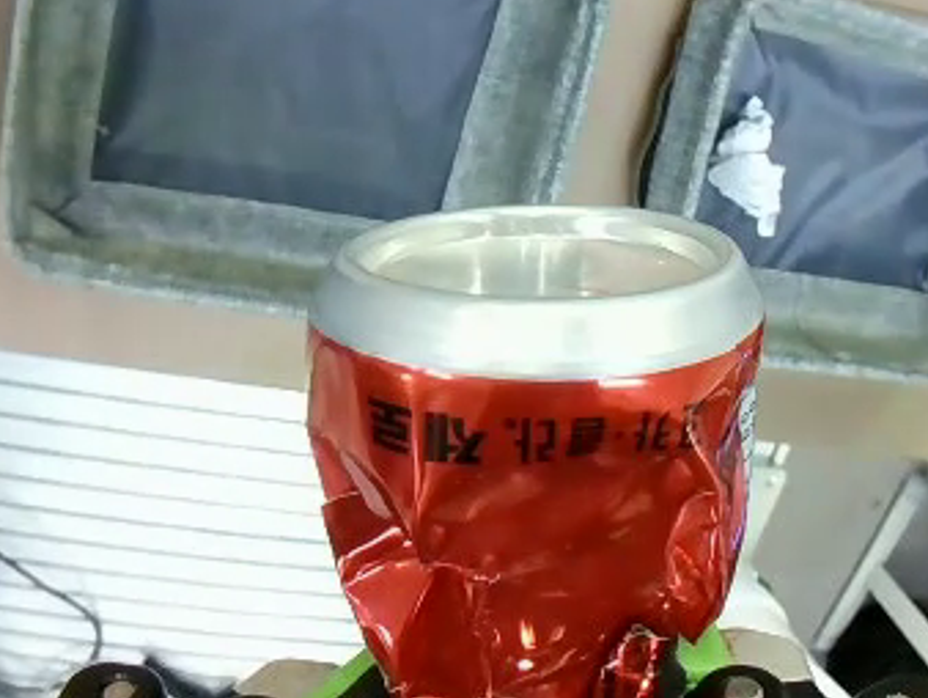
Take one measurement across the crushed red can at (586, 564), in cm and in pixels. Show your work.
Physical size ~ 4.8 cm
Edge pixels: (339, 564), (734, 564)
Size in the image = 734 - 339 = 395 px
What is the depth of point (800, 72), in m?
0.602
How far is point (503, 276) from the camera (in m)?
0.130
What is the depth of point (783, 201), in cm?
64.4
